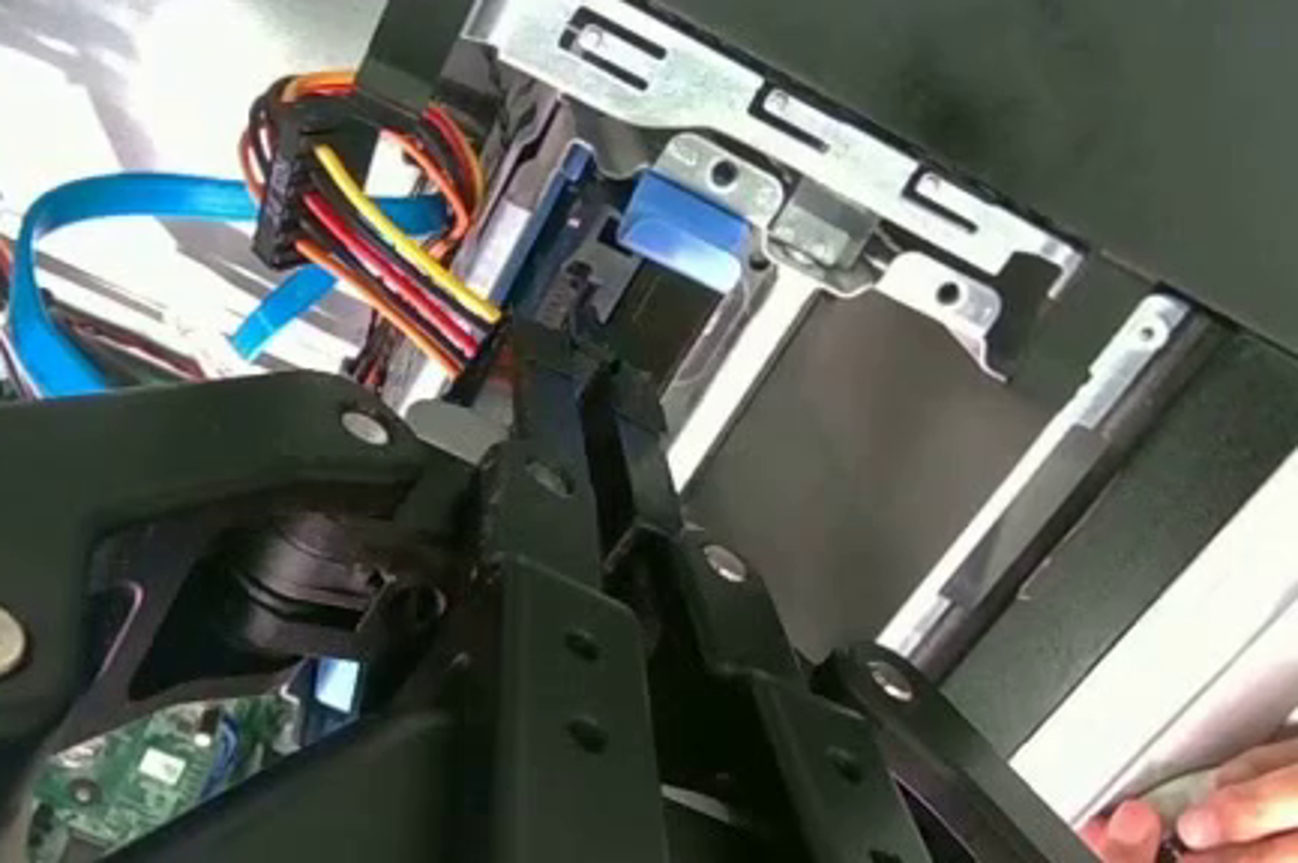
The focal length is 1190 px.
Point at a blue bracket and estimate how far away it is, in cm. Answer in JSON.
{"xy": [684, 244], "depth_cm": 15.7}
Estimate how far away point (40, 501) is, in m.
0.085
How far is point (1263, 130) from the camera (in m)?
0.136
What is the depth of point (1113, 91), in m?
0.135
